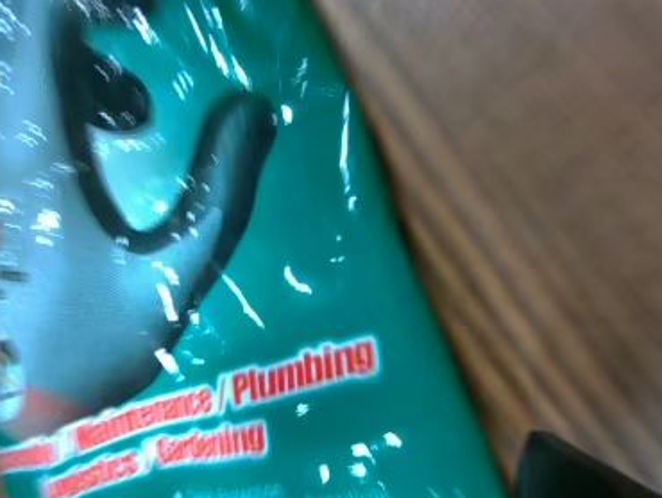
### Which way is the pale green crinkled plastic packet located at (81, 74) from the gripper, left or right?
Left.

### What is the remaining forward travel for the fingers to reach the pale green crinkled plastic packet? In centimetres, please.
5.0 cm.

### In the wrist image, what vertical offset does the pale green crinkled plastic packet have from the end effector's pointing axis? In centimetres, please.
5.4 cm up.

